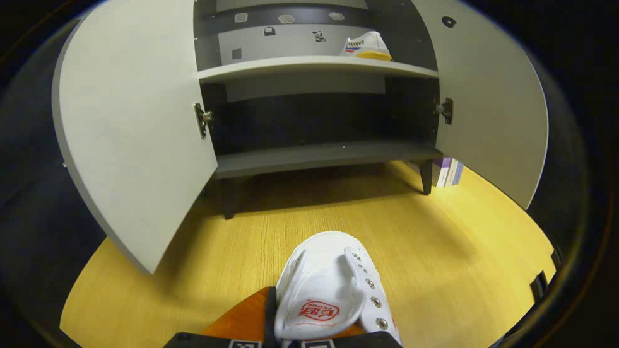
Operator: Is pixel x=205, y=54 nearer the camera than pixel x=382, y=305 is?
Robot: No
Operator: Need to know the nearer one: pixel x=431, y=216 or pixel x=358, y=280.
Robot: That's pixel x=358, y=280.
Operator: Determine the distance from pixel x=430, y=126 to pixel x=431, y=216. (in inches)
Robot: 8.7 inches
Operator: What distance separates pixel x=430, y=126 from the camera, in inches?
Robot: Its depth is about 15.2 inches.
Operator: What is the depth value of pixel x=356, y=140, in inches?
Robot: I'd estimate 16.8 inches.
Operator: If you stretched a string from pixel x=343, y=198 straight to pixel x=205, y=54, how long would it be, in inches?
Robot: Best guess: 19.1 inches.
Operator: the depth at pixel x=343, y=198, in inches?
Robot: Its depth is about 17.7 inches.
Operator: Tell me the distance between pixel x=358, y=280 and pixel x=356, y=140. (in inches)
Robot: Close to 14.2 inches.
